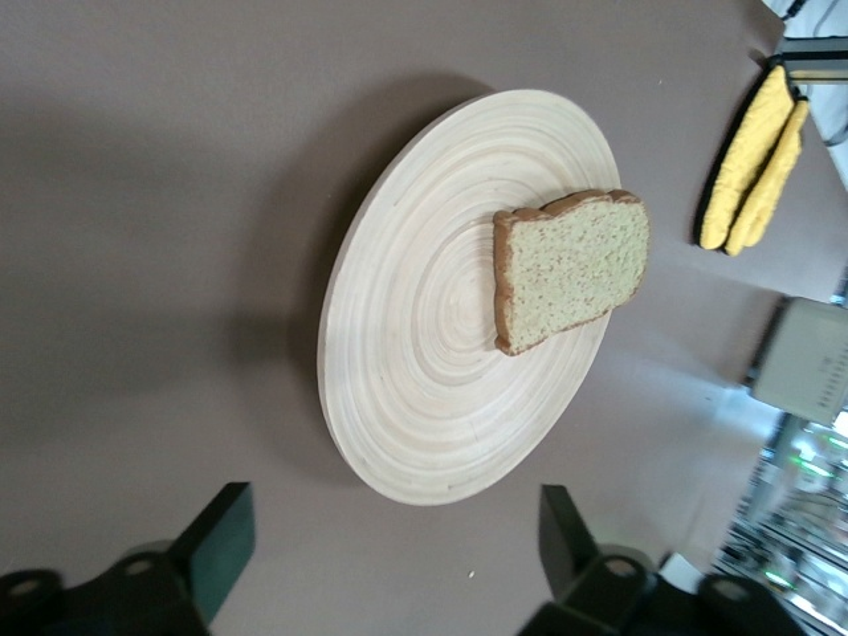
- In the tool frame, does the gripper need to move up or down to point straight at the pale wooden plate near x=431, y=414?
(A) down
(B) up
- A
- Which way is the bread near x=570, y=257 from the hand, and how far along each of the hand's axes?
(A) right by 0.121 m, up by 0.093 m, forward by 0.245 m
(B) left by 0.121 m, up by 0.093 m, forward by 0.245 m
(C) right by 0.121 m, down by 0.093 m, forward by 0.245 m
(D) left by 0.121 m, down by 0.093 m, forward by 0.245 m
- A
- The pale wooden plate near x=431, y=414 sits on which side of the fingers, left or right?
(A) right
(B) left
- A
